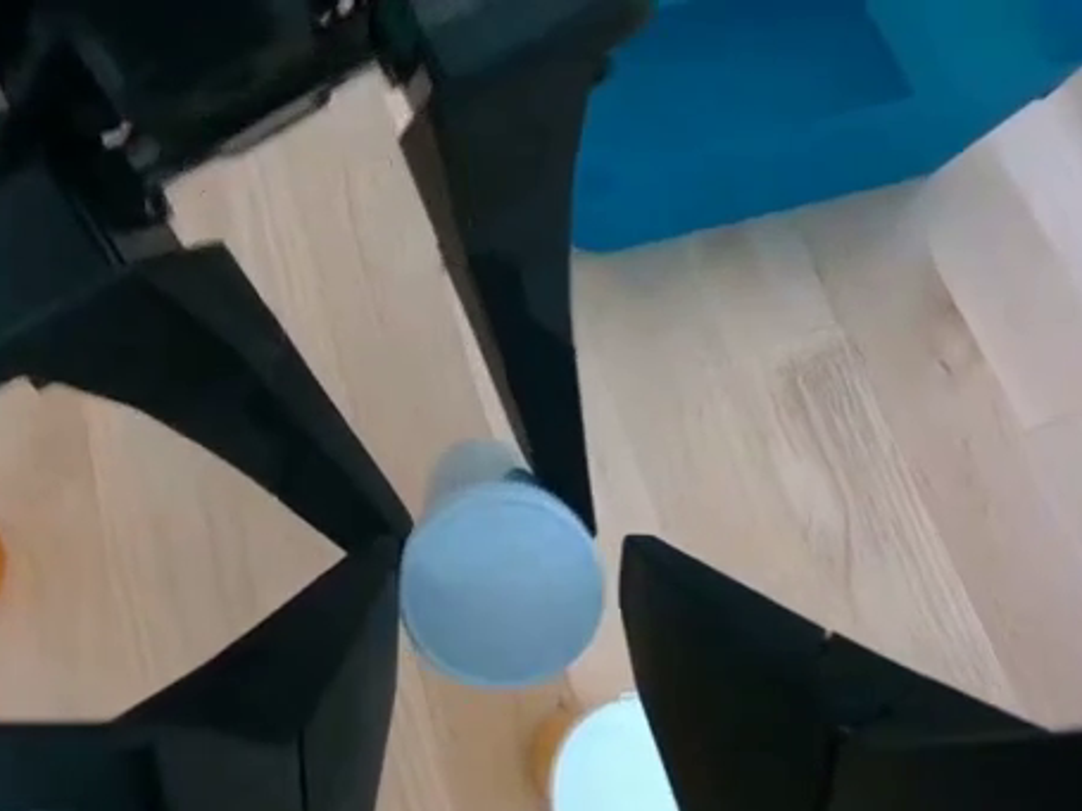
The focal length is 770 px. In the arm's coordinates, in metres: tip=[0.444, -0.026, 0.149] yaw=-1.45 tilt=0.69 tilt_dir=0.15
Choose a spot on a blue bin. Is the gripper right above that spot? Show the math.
Blue bin: pixel (776, 105)
Going straight down, the gripper lands at: (509, 562)
Offset right in the image: about 0.128 m
Offset up in the image: about 0.214 m
Image right, in the arm's axes = (cos(yaw), sin(yaw)) = (cos(-1.45), sin(-1.45)) = (0.121, -0.993)
Image up, in the arm's axes = (-sin(yaw), cos(yaw)) = (0.993, 0.121)
Move = offset right * image right + offset up * image up = 0.128 * (0.121, -0.993) + 0.214 * (0.993, 0.121) = (0.228, -0.101) m
Target = tip + move = (0.444, -0.026) + (0.228, -0.101) = (0.672, -0.127) m
Distance to move = sqrt(0.228^2 + (-0.101)^2) = 0.249 m
Lined up (within 0.02 m)? 0.249 >= 0.02, so no
